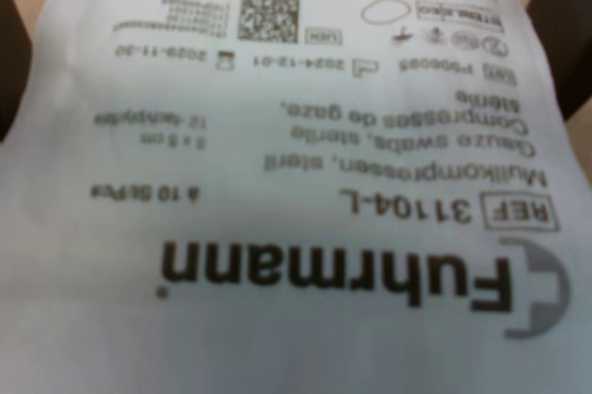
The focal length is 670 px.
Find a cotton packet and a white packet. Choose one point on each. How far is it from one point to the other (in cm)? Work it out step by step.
Cotton packet: pixel (276, 179), depth ≈ 7.5 cm
White packet: pixel (254, 179), depth ≈ 7.5 cm
Gap in the image plane ≈ 0.2 cm
Depth gap = 7.5 - 7.5 = 0.0 cm
Distance = √(gap in the image plane² + depth gap²) = √(0.2² + 0.0²) = 0.2 cm
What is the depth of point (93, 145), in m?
0.079
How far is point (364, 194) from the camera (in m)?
0.074
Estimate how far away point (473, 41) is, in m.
0.089
